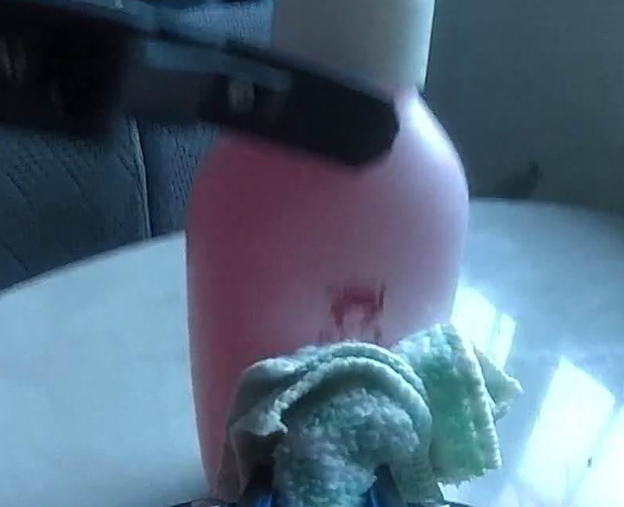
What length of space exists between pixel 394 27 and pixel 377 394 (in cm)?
10.0

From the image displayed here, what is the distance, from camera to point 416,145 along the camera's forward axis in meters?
0.166

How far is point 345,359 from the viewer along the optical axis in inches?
4.96

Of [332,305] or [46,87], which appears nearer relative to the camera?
[46,87]

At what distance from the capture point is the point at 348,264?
0.166 m

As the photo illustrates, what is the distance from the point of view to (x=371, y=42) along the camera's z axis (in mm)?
156

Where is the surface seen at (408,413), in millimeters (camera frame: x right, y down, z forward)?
(21, 35, 124)

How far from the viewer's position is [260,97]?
0.442ft

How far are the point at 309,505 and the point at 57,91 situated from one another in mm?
92

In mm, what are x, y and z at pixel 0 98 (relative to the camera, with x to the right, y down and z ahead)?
(-54, -29, 90)

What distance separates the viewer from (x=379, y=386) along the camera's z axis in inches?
4.88

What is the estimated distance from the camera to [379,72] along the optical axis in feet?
0.526

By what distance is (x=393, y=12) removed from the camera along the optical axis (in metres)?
0.154

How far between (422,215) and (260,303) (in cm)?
5.4

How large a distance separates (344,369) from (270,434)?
0.070 ft

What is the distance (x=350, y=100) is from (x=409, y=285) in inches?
2.28

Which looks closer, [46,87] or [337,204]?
[46,87]

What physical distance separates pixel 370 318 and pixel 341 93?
66 millimetres

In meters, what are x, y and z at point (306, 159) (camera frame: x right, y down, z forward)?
(-0.002, -0.026, 0.161)

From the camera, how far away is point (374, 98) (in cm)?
14.7
